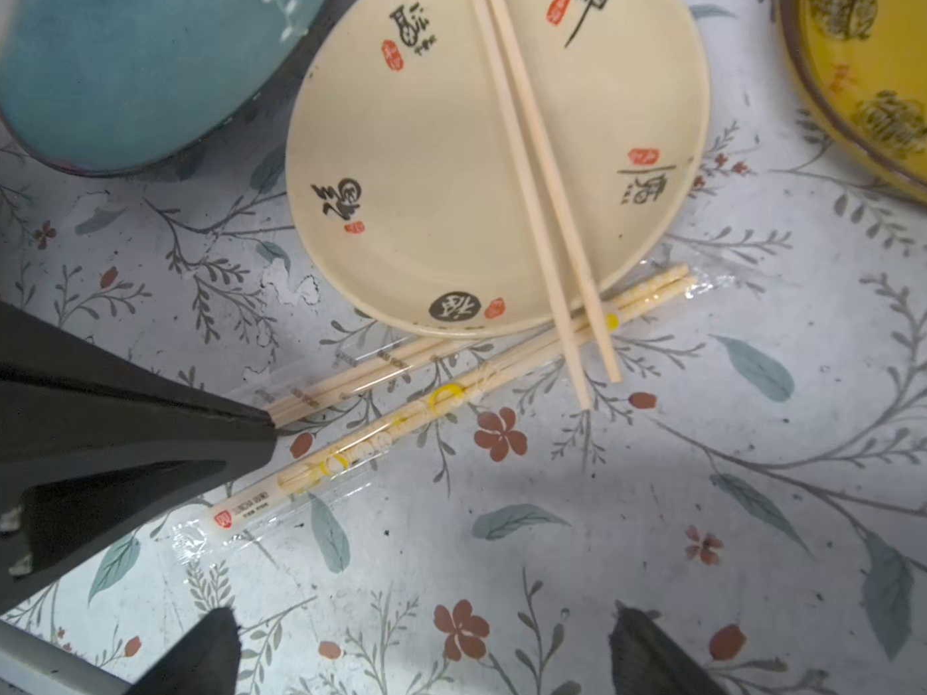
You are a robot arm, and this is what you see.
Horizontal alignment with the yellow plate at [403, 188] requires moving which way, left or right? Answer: left
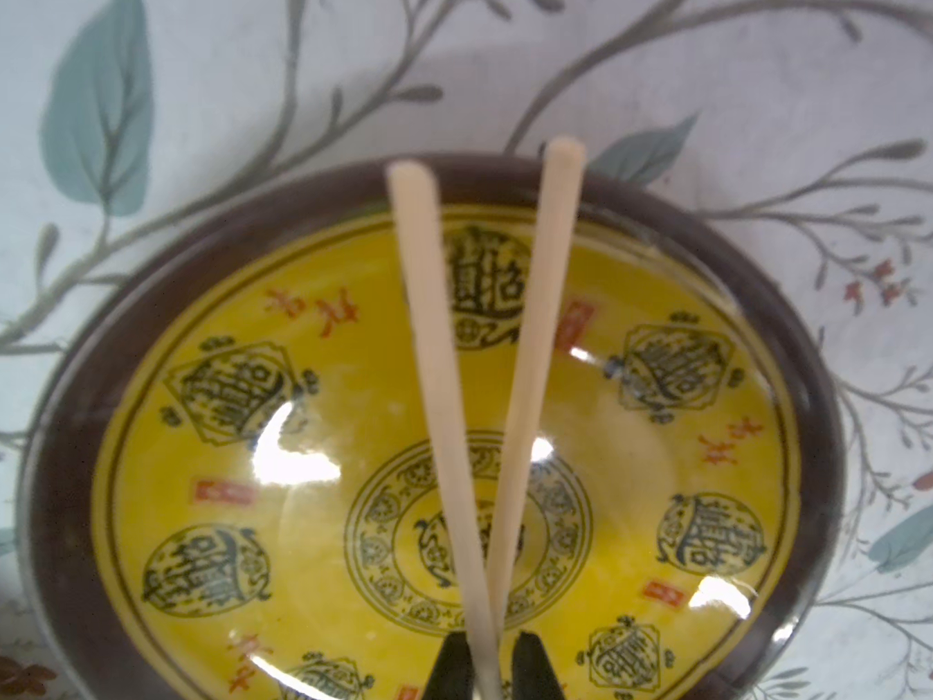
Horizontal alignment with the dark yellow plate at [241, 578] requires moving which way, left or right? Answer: left
